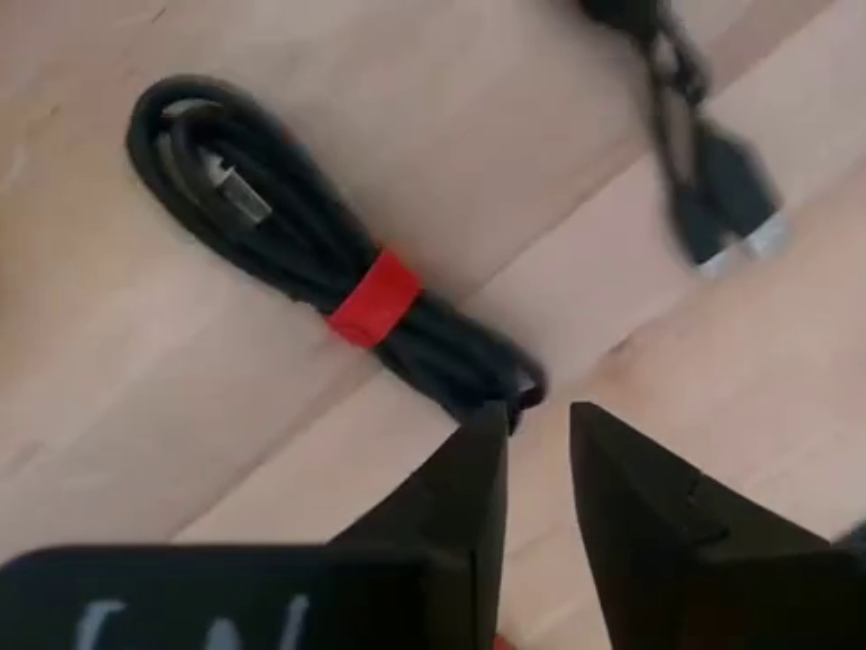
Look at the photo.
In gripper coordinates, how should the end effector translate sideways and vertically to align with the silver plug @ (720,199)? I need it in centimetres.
Move 6.0 centimetres to the right and 3.2 centimetres up.
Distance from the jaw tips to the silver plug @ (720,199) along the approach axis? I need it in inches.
3.3 inches.
